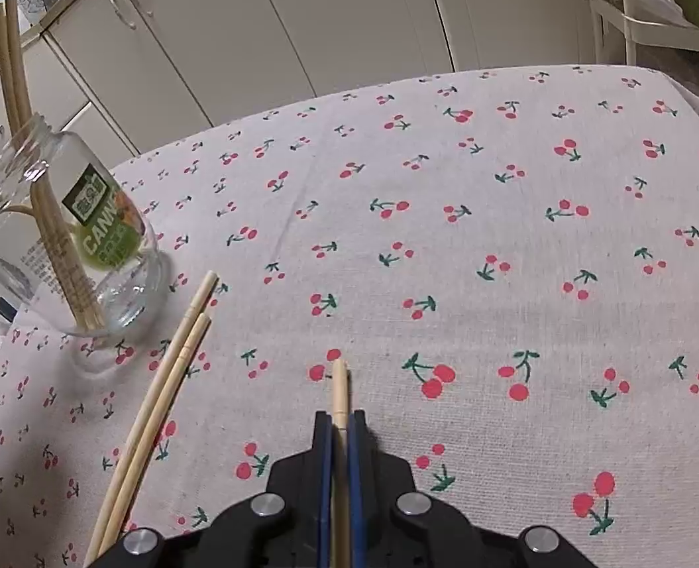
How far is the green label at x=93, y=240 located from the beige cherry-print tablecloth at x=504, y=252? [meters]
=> 0.179 m.
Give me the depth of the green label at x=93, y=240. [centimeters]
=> 16.3 cm.
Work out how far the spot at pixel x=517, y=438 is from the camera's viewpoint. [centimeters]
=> 10.7 cm.
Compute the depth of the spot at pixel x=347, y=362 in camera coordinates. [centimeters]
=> 14.3 cm.
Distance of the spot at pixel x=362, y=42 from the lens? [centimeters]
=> 87.6 cm.
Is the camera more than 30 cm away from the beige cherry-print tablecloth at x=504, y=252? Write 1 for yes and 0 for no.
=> 0
